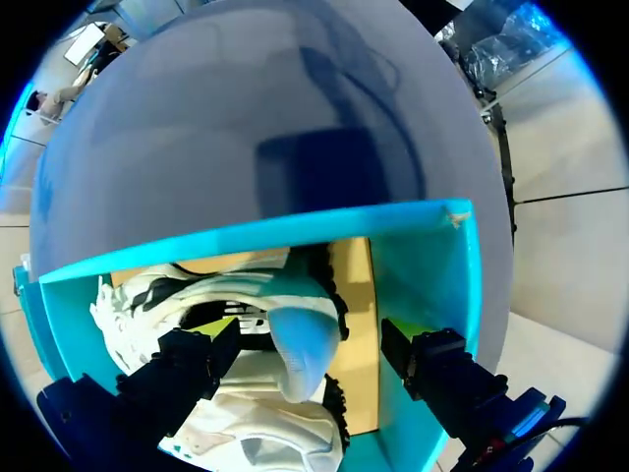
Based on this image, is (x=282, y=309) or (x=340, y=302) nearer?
(x=282, y=309)

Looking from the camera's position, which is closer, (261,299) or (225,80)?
(261,299)

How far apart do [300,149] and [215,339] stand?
0.19 meters

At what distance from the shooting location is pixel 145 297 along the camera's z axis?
0.13m

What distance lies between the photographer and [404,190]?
20.0 centimetres

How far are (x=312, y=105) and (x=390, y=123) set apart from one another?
0.302 feet

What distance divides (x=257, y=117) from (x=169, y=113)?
14.3cm

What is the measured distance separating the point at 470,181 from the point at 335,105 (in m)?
0.19

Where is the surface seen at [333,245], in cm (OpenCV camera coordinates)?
(2.0, 0.4, 19.6)

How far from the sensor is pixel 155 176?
0.20 m

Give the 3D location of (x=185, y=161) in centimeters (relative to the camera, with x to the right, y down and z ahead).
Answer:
(-15.0, -9.4, 20.0)

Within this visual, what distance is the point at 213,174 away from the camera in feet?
0.66

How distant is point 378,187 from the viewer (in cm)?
20.0

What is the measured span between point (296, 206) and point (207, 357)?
0.523 feet

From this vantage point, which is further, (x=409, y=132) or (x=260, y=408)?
(x=409, y=132)

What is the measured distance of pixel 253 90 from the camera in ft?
0.65

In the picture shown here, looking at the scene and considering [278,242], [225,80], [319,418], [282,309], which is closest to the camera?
[278,242]

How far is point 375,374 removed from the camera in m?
0.20

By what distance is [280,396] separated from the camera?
0.16 meters

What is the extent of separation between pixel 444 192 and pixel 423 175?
34 mm

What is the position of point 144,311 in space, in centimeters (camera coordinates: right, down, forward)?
(-12.4, 5.2, 11.1)

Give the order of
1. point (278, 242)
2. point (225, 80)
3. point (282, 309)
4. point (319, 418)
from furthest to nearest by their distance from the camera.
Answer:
1. point (225, 80)
2. point (319, 418)
3. point (282, 309)
4. point (278, 242)

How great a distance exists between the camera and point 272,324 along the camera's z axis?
0.09 meters
